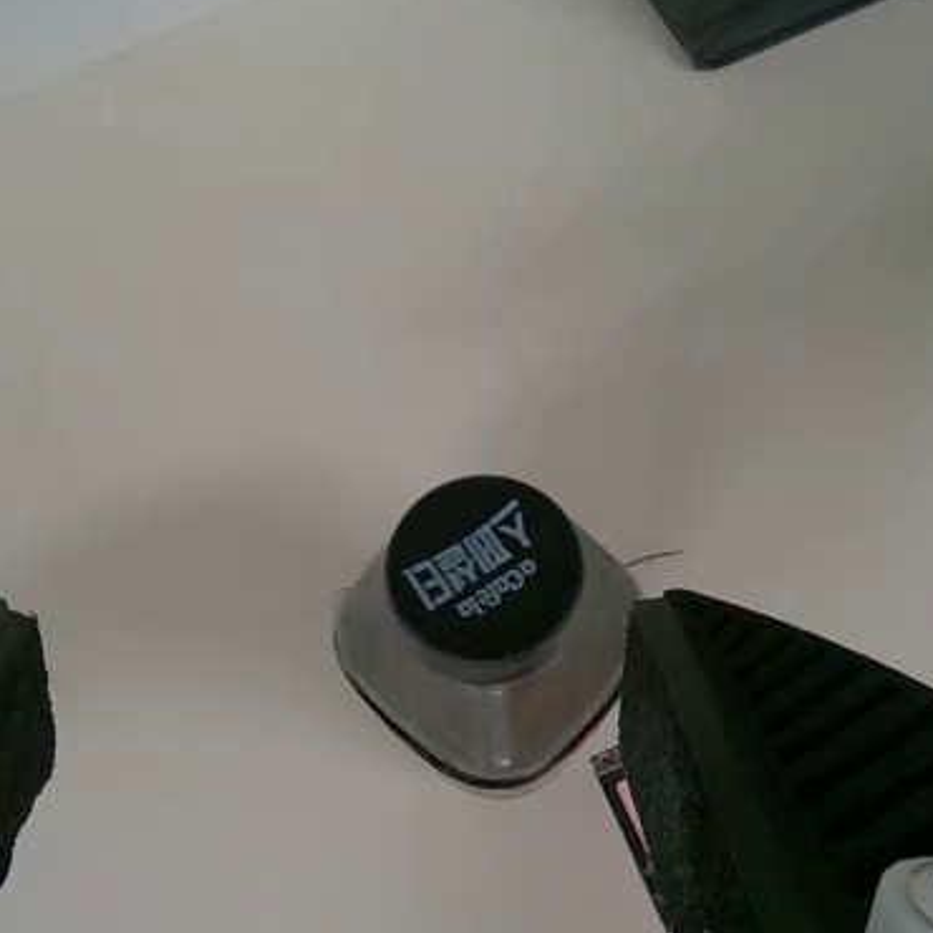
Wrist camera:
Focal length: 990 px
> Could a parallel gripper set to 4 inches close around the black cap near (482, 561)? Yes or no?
yes
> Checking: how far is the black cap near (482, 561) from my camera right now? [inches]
I'd say 7.5 inches.
